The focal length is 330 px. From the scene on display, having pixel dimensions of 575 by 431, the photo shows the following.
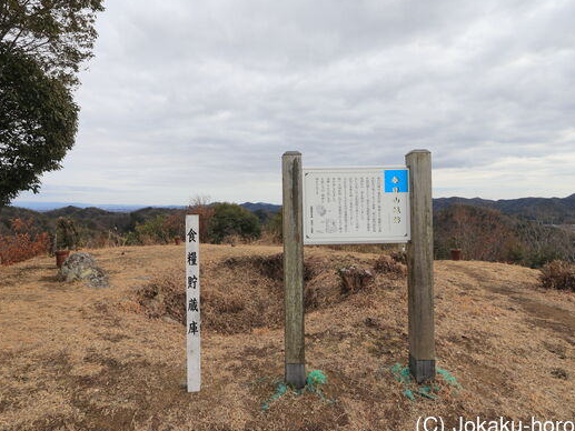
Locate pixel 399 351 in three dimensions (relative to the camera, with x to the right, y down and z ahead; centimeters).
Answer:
(112, 137, 337)

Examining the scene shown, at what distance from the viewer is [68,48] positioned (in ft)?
22.3

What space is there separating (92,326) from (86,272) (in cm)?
219

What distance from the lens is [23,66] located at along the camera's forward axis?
5.59m

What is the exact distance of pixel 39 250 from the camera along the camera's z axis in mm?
9455

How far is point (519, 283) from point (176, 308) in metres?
6.38

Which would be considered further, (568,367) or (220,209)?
(220,209)

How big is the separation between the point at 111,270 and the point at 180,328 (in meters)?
3.41

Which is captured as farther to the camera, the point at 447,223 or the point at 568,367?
the point at 447,223

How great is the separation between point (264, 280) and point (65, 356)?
5065 millimetres

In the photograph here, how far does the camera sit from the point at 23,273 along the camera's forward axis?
6.39 meters

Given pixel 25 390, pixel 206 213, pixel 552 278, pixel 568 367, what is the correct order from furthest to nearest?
pixel 206 213, pixel 552 278, pixel 568 367, pixel 25 390

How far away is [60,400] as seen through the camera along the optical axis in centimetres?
248

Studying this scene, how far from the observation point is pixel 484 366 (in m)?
3.20

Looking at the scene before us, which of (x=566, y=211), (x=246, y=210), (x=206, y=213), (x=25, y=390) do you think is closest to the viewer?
(x=25, y=390)

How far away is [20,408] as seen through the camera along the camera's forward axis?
2.35 meters

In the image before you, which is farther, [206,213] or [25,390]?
[206,213]

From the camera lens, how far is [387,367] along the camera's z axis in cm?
305

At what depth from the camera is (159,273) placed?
6.79 metres

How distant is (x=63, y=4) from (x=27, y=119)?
2.50m

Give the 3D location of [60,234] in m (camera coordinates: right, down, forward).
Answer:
(-6.76, 0.58, 9.36)

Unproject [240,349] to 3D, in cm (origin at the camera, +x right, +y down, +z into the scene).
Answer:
(-52, 147, 357)

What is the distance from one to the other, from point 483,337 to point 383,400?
1911mm
